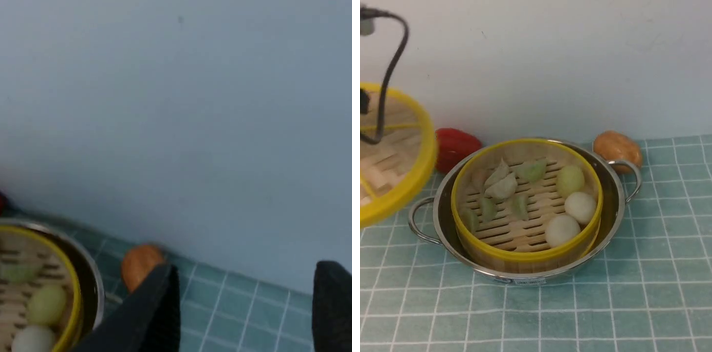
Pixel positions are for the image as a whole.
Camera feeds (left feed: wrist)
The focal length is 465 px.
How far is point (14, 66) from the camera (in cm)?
50.6
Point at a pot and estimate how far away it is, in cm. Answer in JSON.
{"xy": [92, 283], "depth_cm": 58.3}
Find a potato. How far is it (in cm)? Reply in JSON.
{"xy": [139, 261], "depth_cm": 63.0}
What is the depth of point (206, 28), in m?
0.41
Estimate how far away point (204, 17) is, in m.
0.40
